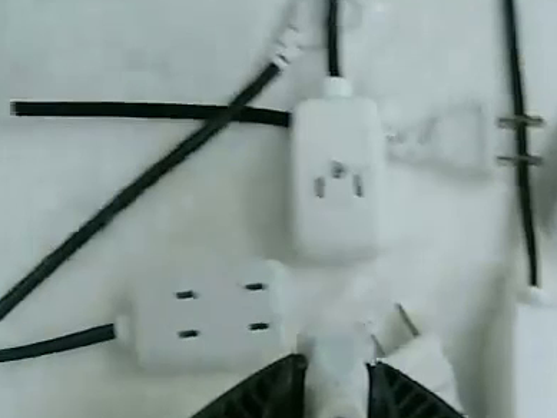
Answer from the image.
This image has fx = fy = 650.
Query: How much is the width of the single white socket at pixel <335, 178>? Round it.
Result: about 3 centimetres
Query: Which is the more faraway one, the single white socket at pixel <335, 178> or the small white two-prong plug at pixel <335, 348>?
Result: the single white socket
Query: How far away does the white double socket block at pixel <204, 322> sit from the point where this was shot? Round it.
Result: about 21 centimetres
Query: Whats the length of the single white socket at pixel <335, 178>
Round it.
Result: about 6 centimetres
